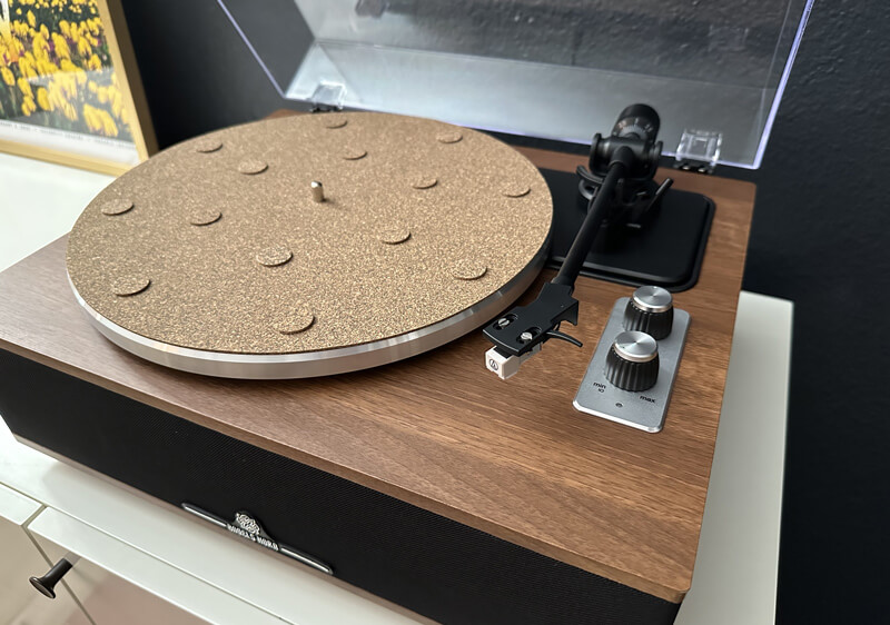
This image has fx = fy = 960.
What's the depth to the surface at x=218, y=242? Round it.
57 cm
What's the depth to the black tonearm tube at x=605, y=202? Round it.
55 cm
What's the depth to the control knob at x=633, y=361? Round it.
49 cm
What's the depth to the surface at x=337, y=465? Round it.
47 cm
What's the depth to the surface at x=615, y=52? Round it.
67 cm
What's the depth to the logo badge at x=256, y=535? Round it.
55 cm
